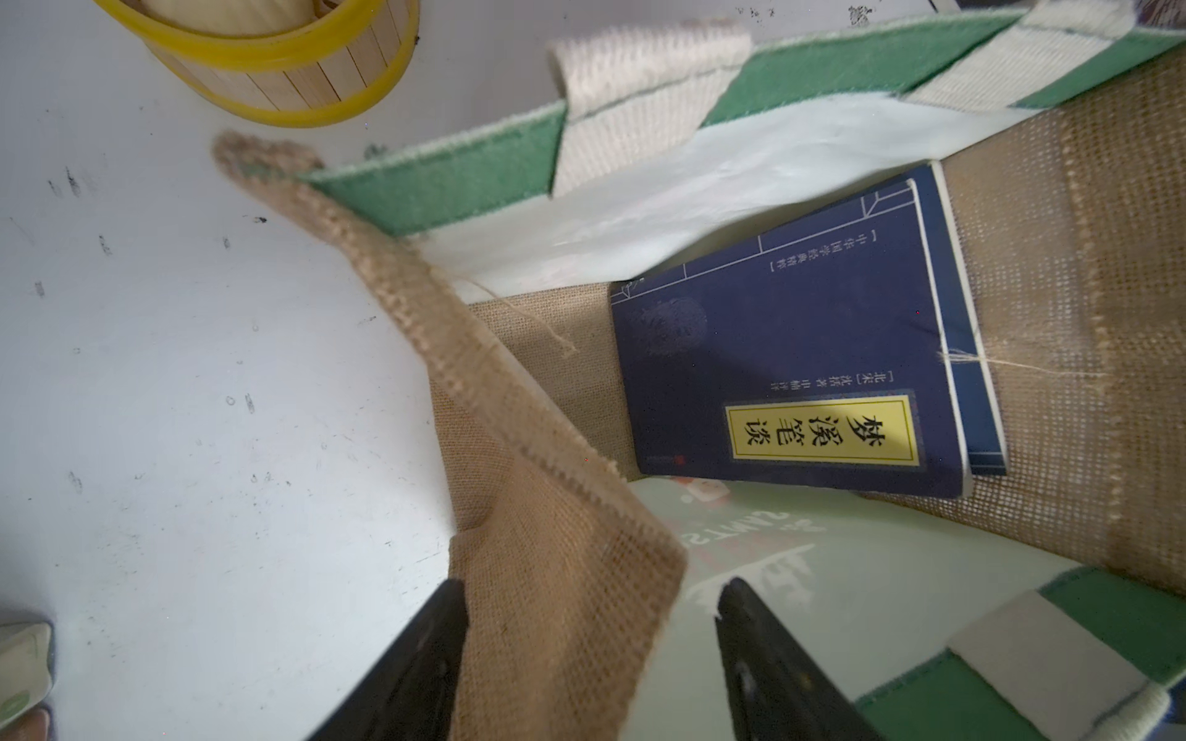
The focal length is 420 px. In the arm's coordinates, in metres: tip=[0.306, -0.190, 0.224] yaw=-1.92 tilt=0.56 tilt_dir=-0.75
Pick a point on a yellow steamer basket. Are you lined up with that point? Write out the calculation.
Yellow steamer basket: pixel (311, 75)
Going straight down, the gripper lands at: (520, 449)
Offset right in the image: about -0.123 m
Offset up in the image: about 0.209 m
Image right, in the arm's axes = (cos(yaw), sin(yaw)) = (cos(-1.92), sin(-1.92)) = (-0.342, -0.940)
Image up, in the arm's axes = (-sin(yaw), cos(yaw)) = (0.940, -0.342)
Move = offset right * image right + offset up * image up = -0.123 * (-0.342, -0.940) + 0.209 * (0.940, -0.342) = (0.239, 0.044) m
New position = tip + move = (0.306, -0.190) + (0.239, 0.044) = (0.545, -0.146) m
Length of the move = sqrt(0.239^2 + 0.044^2) = 0.243 m
Lined up (within 0.02 m)? 0.243 >= 0.02, so no
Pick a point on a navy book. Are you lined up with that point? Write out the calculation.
Navy book: pixel (792, 346)
Going straight down, the gripper lands at: (520, 449)
Offset right in the image: about 0.129 m
Offset up in the image: about 0.063 m
Image right, in the arm's axes = (cos(yaw), sin(yaw)) = (cos(-1.92), sin(-1.92)) = (-0.342, -0.940)
Image up, in the arm's axes = (-sin(yaw), cos(yaw)) = (0.940, -0.342)
Move = offset right * image right + offset up * image up = 0.129 * (-0.342, -0.940) + 0.063 * (0.940, -0.342) = (0.015, -0.143) m
New position = tip + move = (0.306, -0.190) + (0.015, -0.143) = (0.321, -0.333) m
Length of the move = sqrt(0.015^2 + (-0.143)^2) = 0.144 m
Lined up (within 0.02 m)? 0.144 >= 0.02, so no
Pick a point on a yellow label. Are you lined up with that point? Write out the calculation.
Yellow label: pixel (834, 430)
Going straight down, the gripper lands at: (520, 449)
Offset right in the image: about 0.144 m
Offset up in the image: about 0.024 m
Image right, in the arm's axes = (cos(yaw), sin(yaw)) = (cos(-1.92), sin(-1.92)) = (-0.342, -0.940)
Image up, in the arm's axes = (-sin(yaw), cos(yaw)) = (0.940, -0.342)
Move = offset right * image right + offset up * image up = 0.144 * (-0.342, -0.940) + 0.024 * (0.940, -0.342) = (-0.027, -0.144) m
New position = tip + move = (0.306, -0.190) + (-0.027, -0.144) = (0.279, -0.334) m
Length of the move = sqrt((-0.027)^2 + (-0.144)^2) = 0.147 m
Lined up (within 0.02 m)? 0.147 >= 0.02, so no
